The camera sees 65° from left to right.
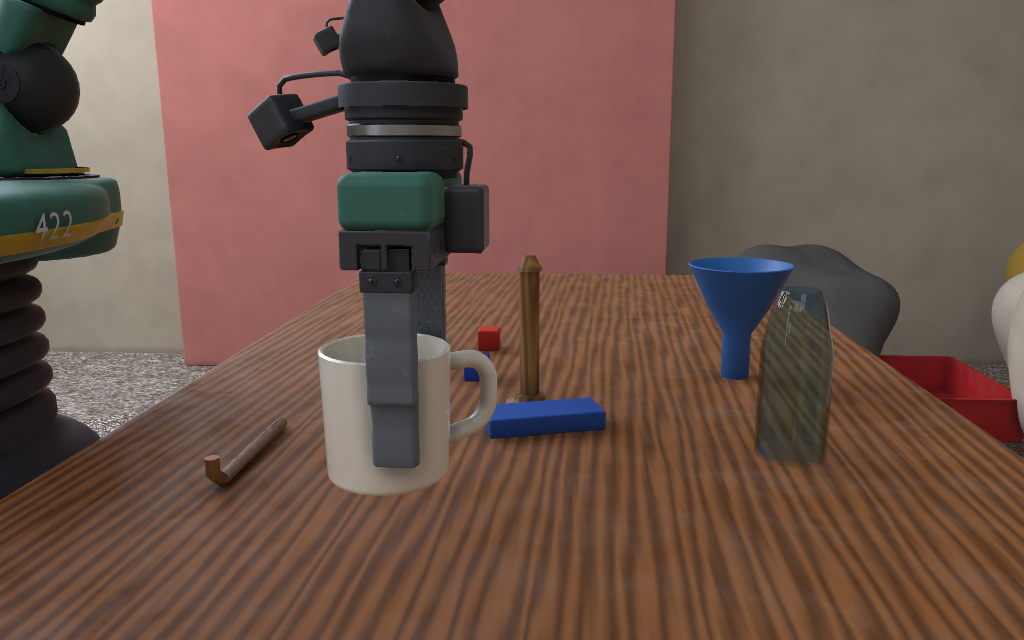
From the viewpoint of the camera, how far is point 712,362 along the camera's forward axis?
3.508 feet

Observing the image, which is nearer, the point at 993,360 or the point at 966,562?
the point at 966,562

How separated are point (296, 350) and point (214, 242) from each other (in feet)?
9.981

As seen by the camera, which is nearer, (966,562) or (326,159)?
(966,562)

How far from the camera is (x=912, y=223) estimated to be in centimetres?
391.6

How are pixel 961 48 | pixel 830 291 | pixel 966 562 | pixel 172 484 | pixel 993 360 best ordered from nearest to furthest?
pixel 966 562
pixel 172 484
pixel 830 291
pixel 961 48
pixel 993 360

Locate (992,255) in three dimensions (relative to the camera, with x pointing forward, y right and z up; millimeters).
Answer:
(3920, 2341, 314)

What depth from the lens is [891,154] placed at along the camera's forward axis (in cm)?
385.5

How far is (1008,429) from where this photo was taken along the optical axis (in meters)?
2.470

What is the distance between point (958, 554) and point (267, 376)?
77.3cm

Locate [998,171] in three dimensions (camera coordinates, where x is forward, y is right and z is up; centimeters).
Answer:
(383.7, 232.0, 70.8)

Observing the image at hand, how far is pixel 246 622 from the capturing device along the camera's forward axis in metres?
0.489

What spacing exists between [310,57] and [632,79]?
4.857 feet

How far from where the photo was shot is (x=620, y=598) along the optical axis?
0.513 metres

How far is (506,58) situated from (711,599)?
3.425 metres

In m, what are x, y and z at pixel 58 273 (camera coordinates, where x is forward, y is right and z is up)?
(4.285, -2.415, 0.248)

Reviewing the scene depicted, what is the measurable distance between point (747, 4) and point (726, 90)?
0.394 metres

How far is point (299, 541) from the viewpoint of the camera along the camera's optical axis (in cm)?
59.0

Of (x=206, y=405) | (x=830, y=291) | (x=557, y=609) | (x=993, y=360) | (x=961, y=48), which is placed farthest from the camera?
(x=993, y=360)

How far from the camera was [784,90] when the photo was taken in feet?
12.561

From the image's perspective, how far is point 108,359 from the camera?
4.213 metres

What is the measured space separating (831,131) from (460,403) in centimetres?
349.4

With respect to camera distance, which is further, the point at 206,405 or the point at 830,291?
the point at 830,291
